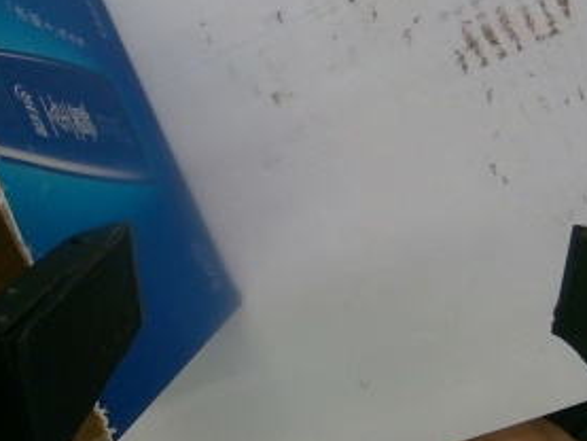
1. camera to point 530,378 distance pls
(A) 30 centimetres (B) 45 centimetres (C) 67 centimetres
A
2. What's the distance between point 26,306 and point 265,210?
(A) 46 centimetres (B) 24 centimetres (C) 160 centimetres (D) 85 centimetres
B
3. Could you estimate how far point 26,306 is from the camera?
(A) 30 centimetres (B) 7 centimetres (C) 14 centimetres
B
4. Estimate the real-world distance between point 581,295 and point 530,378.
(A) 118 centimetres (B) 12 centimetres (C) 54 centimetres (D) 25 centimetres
D
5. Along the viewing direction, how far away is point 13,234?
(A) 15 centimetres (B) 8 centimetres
A
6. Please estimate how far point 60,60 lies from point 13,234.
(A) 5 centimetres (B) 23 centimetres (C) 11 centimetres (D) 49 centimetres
C
